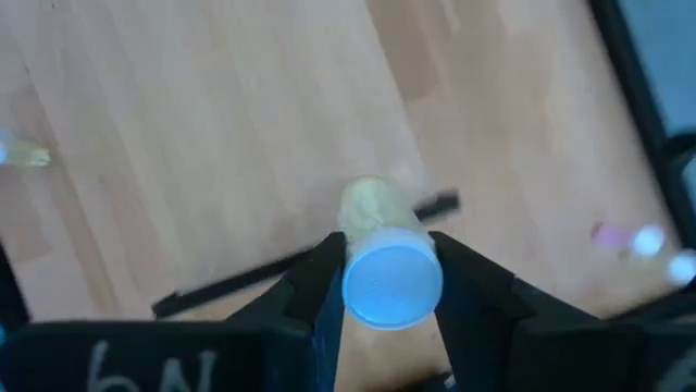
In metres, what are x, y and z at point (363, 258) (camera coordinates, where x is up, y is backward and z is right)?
(-0.015, -0.086, 0.004)

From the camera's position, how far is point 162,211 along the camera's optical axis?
0.244 m

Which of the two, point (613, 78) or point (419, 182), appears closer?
point (419, 182)

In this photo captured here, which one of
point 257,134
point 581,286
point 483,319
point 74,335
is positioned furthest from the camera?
point 581,286

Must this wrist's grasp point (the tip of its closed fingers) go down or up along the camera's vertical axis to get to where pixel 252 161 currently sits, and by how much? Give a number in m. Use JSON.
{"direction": "up", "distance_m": 0.042}

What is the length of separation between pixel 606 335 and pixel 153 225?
0.260 metres

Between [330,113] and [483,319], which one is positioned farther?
[330,113]

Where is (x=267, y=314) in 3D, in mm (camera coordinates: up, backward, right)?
(-21, -62, -14)

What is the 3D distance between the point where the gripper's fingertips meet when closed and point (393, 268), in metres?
0.022

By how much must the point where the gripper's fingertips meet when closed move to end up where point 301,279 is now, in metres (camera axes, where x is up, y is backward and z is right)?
(0.000, 0.033, -0.021)

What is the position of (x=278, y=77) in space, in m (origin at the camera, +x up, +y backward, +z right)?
(0.083, -0.250, -0.049)

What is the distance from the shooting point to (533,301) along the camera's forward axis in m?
0.066

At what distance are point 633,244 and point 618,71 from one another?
203 mm

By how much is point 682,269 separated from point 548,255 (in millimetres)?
158

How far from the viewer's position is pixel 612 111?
413mm

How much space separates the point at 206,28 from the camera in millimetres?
248

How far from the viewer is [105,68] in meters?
0.244

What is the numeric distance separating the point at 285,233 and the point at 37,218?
1.054 feet

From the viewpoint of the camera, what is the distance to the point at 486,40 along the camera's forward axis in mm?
408

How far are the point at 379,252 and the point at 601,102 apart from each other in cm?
45.5

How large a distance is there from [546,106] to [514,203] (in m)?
0.121

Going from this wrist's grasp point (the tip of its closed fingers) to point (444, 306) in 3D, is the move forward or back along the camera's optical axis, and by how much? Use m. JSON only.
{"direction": "back", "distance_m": 0.020}

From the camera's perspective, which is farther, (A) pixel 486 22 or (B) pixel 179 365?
(A) pixel 486 22

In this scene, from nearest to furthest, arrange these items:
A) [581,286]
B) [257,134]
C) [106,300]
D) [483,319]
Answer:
[483,319]
[257,134]
[106,300]
[581,286]

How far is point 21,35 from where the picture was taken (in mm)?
382

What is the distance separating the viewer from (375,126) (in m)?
0.253

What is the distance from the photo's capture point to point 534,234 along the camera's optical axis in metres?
0.407
